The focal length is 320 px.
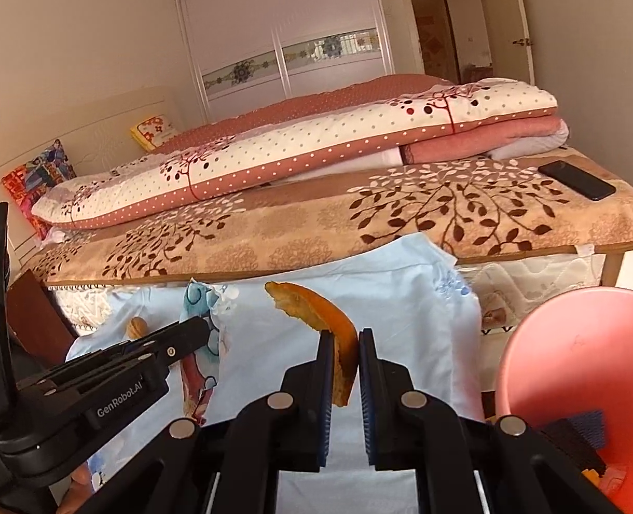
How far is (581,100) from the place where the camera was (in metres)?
1.244

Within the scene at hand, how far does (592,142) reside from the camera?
1.257 m

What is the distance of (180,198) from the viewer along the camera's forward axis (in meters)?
0.766

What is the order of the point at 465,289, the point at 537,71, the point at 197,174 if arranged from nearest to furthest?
the point at 465,289
the point at 197,174
the point at 537,71

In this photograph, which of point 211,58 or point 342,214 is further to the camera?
point 211,58

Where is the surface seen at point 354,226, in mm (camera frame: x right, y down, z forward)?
(57, -45, 479)

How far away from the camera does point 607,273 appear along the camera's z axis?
0.371 metres

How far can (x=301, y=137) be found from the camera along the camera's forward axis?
2.069 ft

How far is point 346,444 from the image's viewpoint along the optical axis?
210 millimetres

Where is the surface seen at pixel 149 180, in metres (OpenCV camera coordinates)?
(-0.470, -0.210, 0.788)

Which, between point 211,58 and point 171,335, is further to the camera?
point 211,58

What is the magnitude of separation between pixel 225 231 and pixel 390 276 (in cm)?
35.6

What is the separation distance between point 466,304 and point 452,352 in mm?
70

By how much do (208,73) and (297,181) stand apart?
2.550 meters

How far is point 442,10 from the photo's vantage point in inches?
95.48

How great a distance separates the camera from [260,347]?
0.326m

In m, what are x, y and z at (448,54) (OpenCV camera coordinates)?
(1.349, -2.176, 2.698)

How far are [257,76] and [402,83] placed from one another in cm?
162.0

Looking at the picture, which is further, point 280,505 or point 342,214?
point 342,214

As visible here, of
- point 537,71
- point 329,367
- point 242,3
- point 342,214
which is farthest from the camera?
point 242,3

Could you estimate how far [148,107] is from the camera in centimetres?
189.4

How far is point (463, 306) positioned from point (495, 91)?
1.539 ft

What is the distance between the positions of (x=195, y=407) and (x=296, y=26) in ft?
9.088
